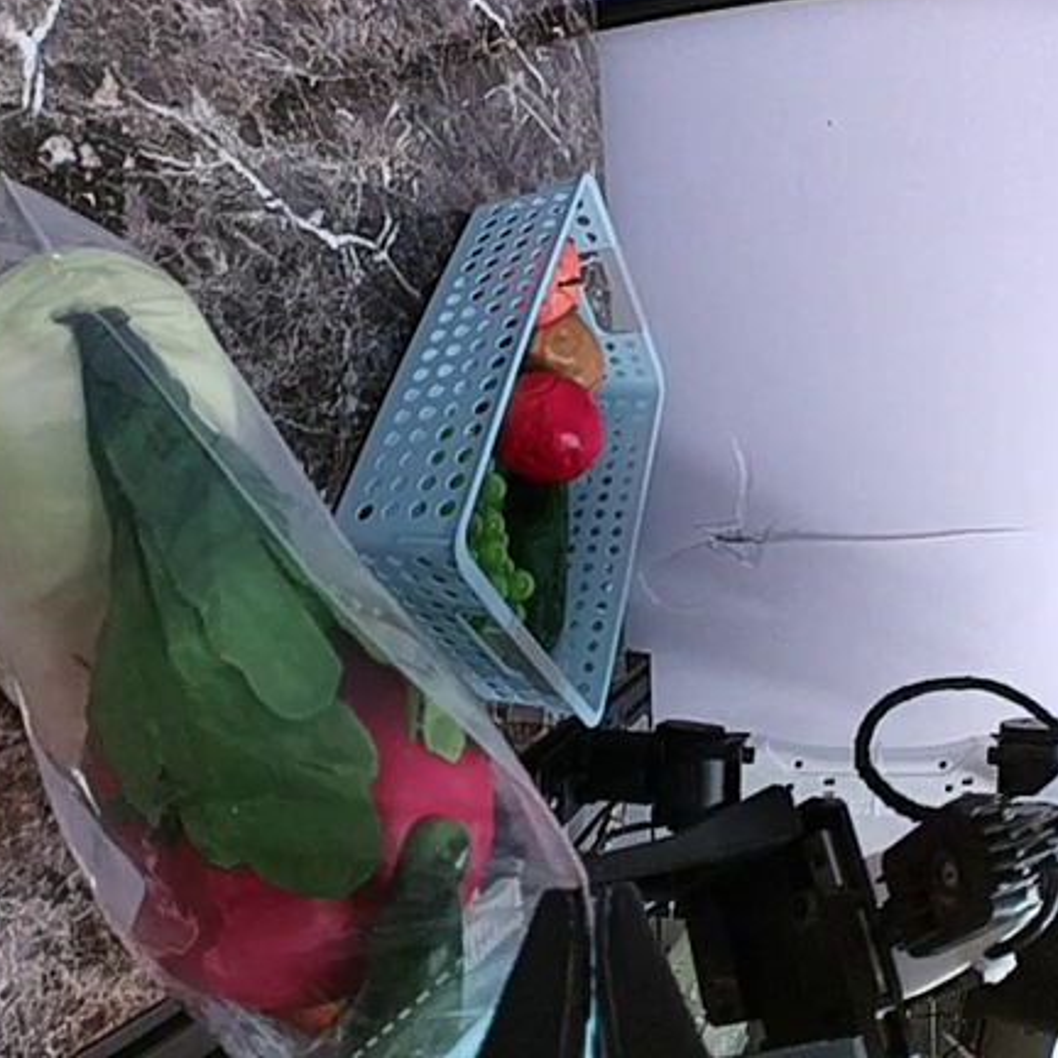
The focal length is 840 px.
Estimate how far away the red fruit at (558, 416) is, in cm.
52.2
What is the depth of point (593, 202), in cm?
52.7
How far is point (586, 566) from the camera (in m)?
0.57
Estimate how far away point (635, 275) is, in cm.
88.3
